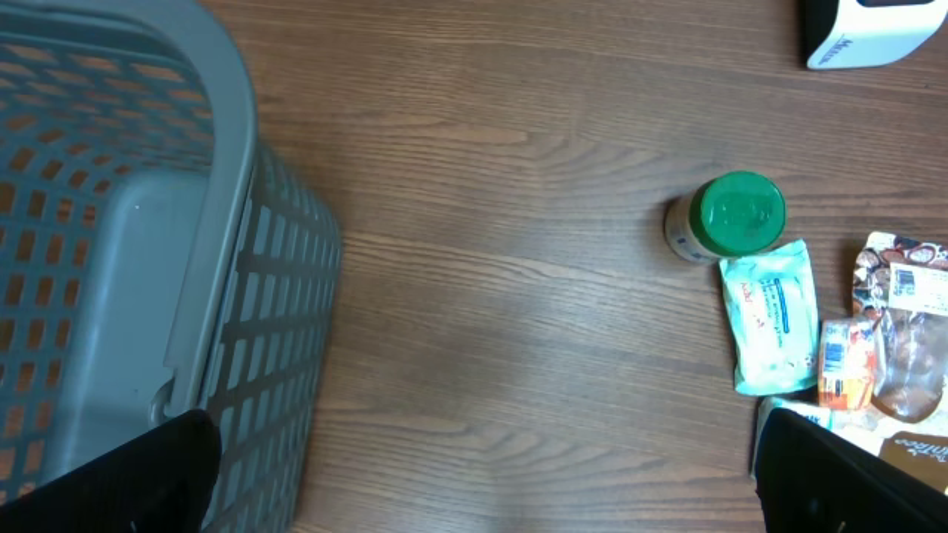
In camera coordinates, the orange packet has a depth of 0.403 metres.
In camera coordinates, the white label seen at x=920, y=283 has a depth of 0.406 metres.
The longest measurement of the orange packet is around 0.076 metres.
